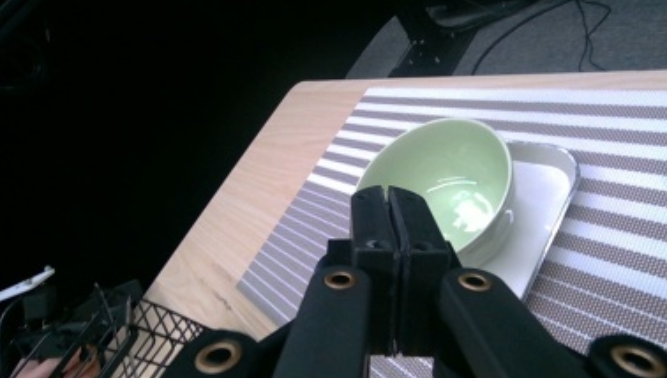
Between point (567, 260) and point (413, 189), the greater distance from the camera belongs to point (413, 189).
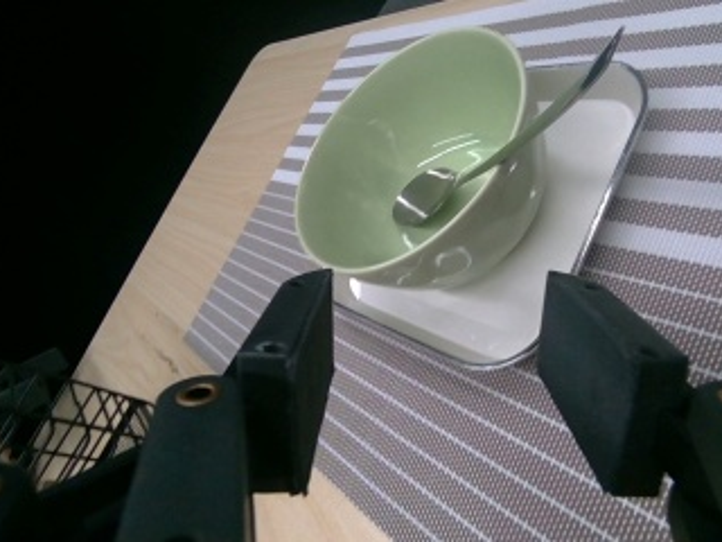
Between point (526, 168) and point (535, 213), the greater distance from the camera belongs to point (535, 213).
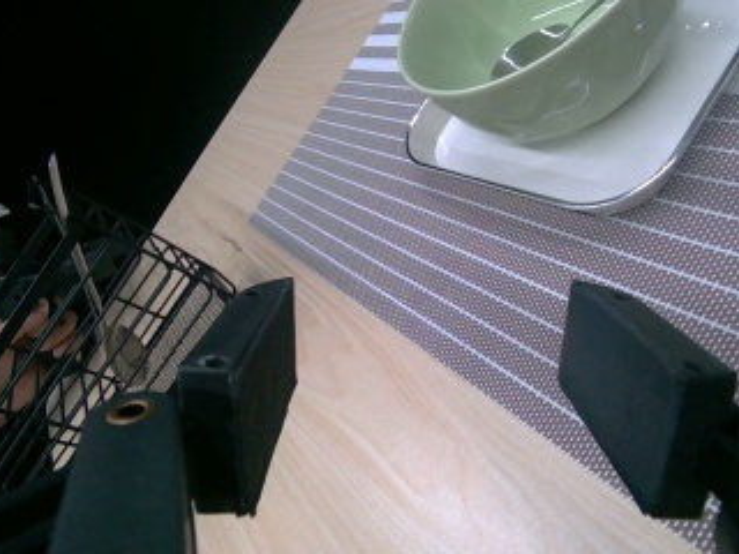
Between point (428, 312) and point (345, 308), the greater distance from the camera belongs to point (345, 308).
